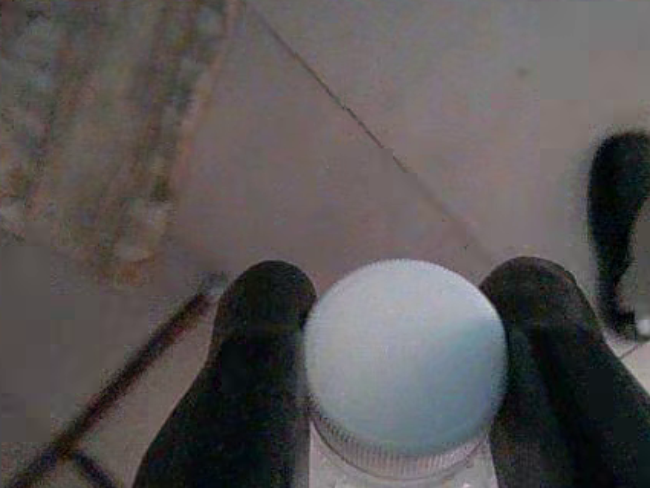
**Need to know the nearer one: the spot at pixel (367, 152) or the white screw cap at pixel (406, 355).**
the white screw cap at pixel (406, 355)

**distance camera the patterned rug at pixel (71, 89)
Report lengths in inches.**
around 26.1 in

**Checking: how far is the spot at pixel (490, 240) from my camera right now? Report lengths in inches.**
around 23.8 in

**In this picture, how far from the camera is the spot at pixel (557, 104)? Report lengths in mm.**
around 563 mm

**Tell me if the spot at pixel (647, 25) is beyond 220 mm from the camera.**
yes

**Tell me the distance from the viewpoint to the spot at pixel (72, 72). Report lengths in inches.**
around 25.9 in

